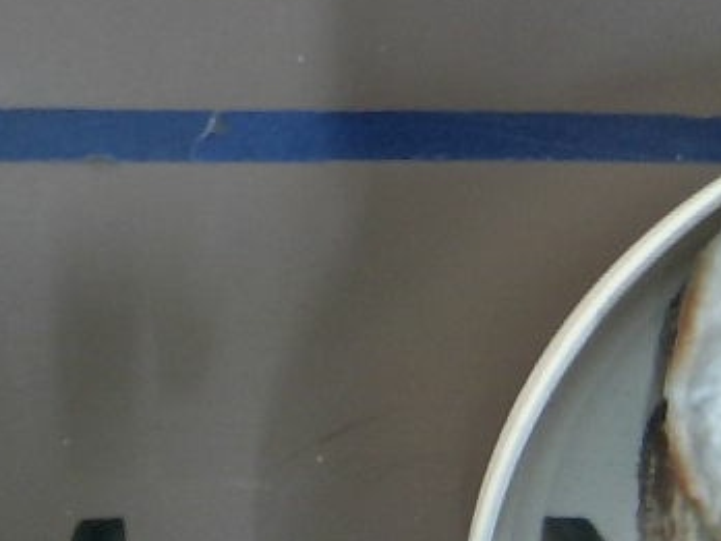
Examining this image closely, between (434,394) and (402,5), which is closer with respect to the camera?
(402,5)

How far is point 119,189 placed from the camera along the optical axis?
0.570ft

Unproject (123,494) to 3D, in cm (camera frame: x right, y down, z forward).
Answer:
(-4.7, 4.5, 18.9)

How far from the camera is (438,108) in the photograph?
0.186 m

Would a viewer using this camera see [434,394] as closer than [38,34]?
No

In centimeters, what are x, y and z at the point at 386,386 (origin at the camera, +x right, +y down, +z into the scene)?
(0.5, 2.3, 19.8)

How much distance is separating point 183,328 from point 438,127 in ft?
0.206

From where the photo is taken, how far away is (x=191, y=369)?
0.186 meters

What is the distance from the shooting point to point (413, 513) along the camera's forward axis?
207mm

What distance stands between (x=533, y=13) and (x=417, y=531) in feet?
0.358

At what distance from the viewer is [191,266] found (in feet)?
0.594

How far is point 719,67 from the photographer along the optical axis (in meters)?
0.199

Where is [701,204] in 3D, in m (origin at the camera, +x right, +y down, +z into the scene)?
(0.058, -0.012, 0.171)

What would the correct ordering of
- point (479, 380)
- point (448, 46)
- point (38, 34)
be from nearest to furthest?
point (38, 34)
point (448, 46)
point (479, 380)

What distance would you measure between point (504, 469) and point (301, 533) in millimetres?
50

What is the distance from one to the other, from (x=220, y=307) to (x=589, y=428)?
7.7 centimetres

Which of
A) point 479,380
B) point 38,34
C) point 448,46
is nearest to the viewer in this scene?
point 38,34

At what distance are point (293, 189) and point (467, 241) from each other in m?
0.037

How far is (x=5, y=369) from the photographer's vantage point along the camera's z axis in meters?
0.177

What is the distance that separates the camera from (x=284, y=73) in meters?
0.176

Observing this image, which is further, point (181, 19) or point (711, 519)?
point (711, 519)

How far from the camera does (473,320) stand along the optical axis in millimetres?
199

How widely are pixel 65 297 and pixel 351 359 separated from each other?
2.28 inches
